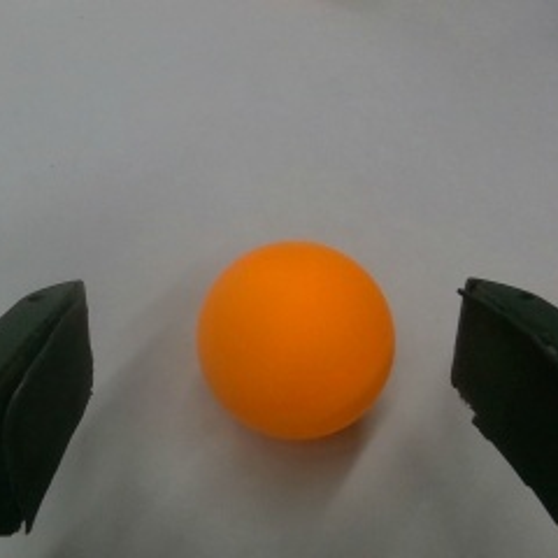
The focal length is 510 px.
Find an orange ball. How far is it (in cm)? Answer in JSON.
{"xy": [296, 326], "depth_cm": 8.8}
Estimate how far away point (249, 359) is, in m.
0.09
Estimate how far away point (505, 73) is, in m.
0.21
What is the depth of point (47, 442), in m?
0.08
